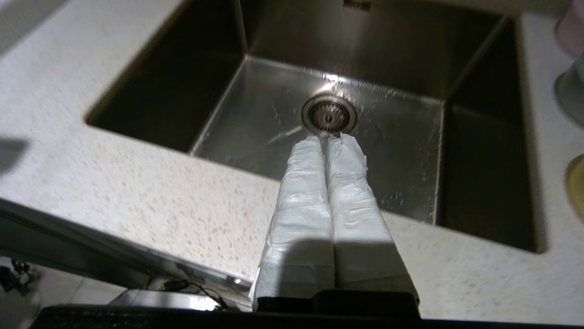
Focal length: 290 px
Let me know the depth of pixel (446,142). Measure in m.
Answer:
0.527 metres
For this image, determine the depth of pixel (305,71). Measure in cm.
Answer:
62.8 centimetres
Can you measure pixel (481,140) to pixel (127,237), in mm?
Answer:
472 millimetres
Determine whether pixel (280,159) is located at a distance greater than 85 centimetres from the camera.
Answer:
no
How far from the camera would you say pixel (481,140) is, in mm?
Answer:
430 millimetres
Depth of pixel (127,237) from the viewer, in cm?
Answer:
26.0 centimetres
